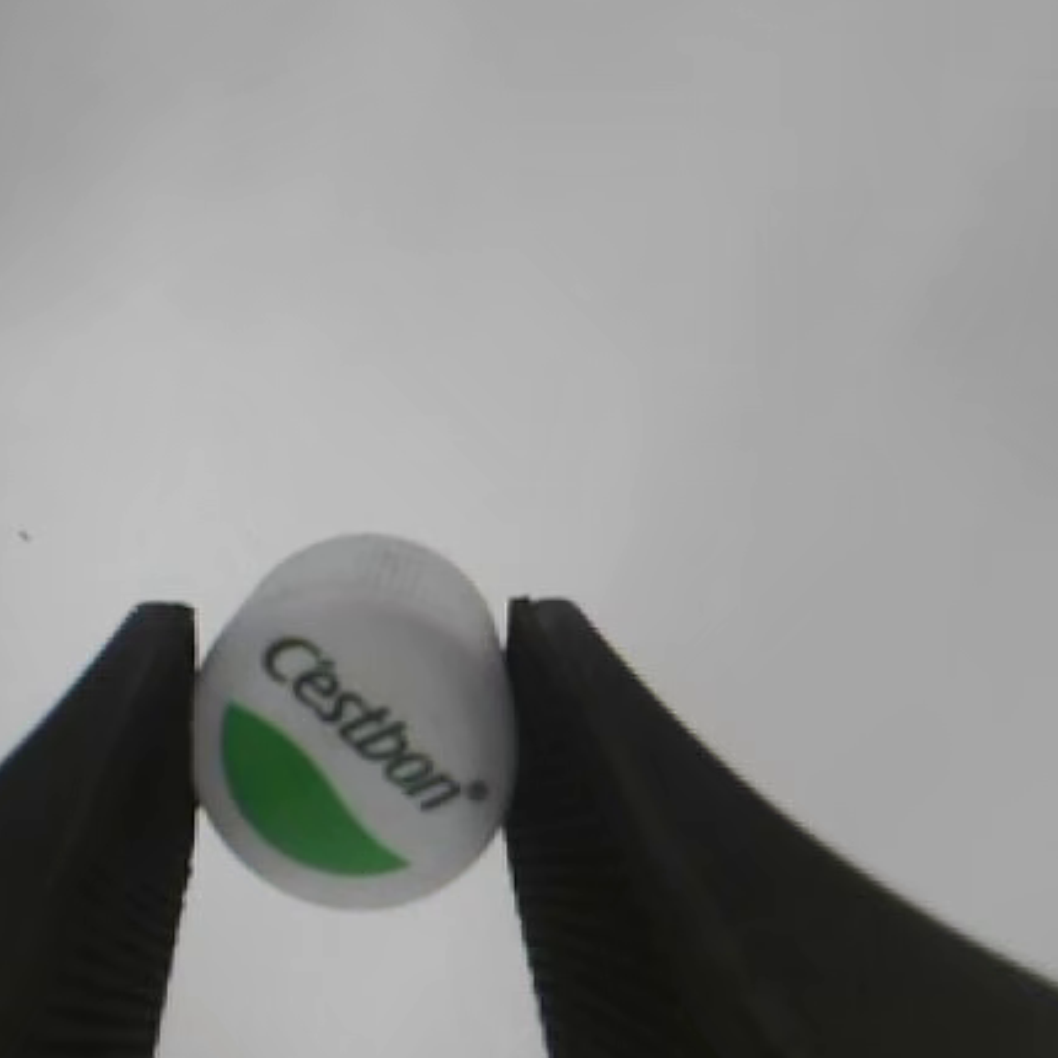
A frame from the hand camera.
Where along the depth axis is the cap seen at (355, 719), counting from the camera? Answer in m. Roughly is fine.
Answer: 0.11 m.
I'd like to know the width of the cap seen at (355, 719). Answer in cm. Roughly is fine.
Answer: 3 cm.
